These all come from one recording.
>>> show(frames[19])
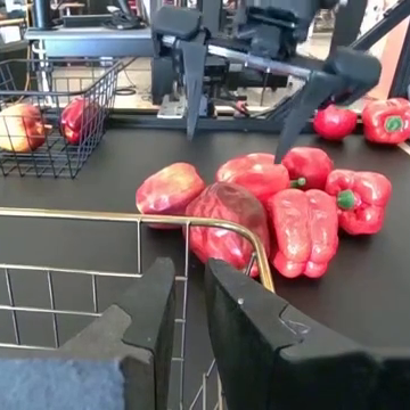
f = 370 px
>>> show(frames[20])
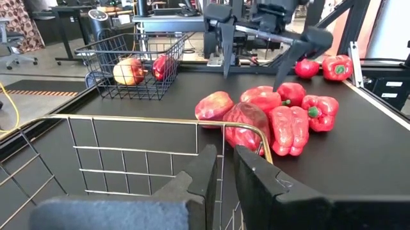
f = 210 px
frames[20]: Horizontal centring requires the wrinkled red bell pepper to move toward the left.
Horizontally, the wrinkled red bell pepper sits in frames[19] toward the right.
